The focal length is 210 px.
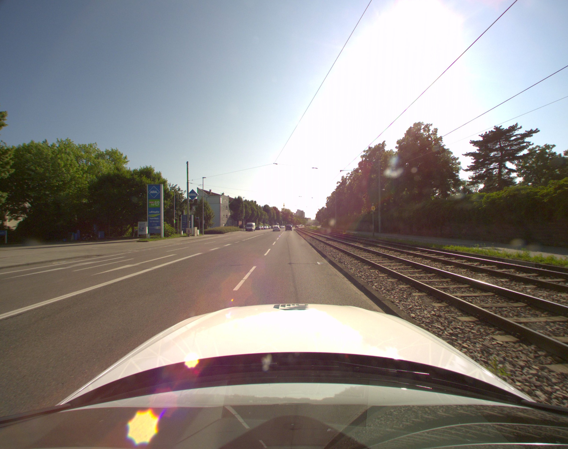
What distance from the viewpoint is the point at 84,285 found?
5628mm

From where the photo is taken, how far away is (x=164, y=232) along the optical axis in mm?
28399

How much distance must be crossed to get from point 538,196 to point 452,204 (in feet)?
19.4

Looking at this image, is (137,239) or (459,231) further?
(137,239)

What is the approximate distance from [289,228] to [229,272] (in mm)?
50775

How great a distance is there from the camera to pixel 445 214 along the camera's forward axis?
18388 mm

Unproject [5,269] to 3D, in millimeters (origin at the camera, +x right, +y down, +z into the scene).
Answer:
(-12381, 1996, 9323)

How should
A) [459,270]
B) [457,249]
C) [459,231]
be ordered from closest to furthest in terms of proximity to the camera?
1. [459,270]
2. [457,249]
3. [459,231]

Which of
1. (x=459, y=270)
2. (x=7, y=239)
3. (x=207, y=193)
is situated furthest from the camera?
(x=207, y=193)

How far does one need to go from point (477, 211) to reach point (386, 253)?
9146mm

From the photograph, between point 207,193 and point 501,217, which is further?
point 207,193

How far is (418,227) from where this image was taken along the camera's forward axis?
74.1ft

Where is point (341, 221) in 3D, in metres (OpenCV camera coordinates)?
(13.47, -0.45, 53.75)

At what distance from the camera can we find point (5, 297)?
188 inches

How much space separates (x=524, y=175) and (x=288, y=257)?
2661 inches

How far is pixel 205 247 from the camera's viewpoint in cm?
1582

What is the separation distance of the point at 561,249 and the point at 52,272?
21845 millimetres

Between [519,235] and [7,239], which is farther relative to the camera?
[7,239]

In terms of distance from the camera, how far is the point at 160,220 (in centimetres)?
2665

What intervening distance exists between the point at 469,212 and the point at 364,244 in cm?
797

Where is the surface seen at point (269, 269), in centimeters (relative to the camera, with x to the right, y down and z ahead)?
(-63, 158, 735)

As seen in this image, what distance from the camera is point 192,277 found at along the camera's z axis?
20.7 ft

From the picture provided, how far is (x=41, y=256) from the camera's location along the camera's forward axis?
12.5 metres
